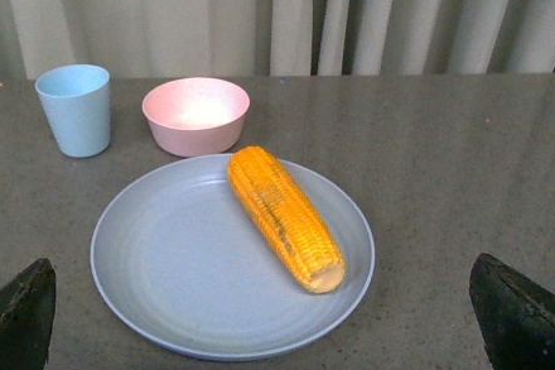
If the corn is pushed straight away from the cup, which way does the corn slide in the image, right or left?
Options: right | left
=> right
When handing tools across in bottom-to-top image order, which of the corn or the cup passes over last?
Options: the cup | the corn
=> the cup
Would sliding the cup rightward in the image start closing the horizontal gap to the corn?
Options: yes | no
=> yes
